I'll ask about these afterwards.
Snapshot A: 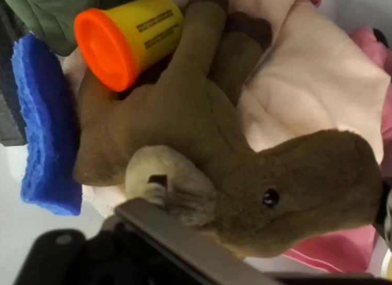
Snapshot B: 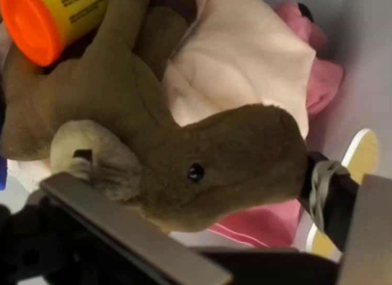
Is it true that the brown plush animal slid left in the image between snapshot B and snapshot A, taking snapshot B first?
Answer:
no
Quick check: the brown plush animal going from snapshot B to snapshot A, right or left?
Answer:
right
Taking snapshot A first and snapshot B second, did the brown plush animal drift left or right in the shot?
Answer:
left
